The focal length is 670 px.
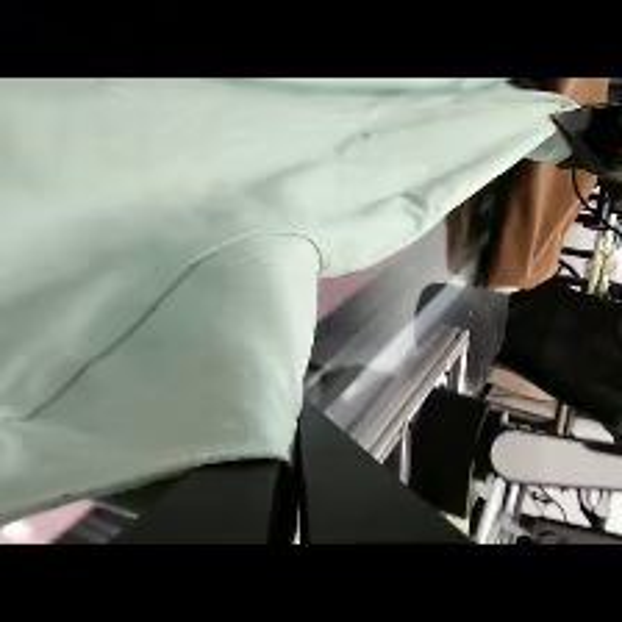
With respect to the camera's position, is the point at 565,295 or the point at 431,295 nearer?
the point at 431,295

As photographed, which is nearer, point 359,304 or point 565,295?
point 359,304

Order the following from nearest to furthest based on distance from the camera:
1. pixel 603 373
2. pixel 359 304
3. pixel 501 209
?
1. pixel 359 304
2. pixel 501 209
3. pixel 603 373

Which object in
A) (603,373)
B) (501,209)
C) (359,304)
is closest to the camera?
(359,304)

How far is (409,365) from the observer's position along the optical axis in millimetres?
768

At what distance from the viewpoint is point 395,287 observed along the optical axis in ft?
2.322

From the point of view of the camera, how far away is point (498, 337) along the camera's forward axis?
1.215 meters

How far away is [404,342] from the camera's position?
72.8 centimetres

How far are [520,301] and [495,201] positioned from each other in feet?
3.381

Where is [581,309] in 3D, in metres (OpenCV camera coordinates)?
(0.790, -0.033, 1.805)

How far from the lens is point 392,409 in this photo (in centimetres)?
73.5

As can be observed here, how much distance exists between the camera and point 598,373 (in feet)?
5.910

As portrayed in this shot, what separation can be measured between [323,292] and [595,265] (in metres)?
2.355

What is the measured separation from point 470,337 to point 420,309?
0.946 feet

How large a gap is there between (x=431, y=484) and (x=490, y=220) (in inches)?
15.17

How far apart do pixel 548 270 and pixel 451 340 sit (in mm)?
221

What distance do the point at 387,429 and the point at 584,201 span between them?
0.495 meters

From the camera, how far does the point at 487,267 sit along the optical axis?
961 millimetres

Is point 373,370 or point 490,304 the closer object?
point 373,370

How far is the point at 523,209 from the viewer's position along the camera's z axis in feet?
2.968

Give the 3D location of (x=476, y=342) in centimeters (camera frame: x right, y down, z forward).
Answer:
(29.5, 3.4, 105.6)

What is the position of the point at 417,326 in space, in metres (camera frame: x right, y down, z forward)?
(0.146, 0.005, 0.760)

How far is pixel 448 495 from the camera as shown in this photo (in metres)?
0.769
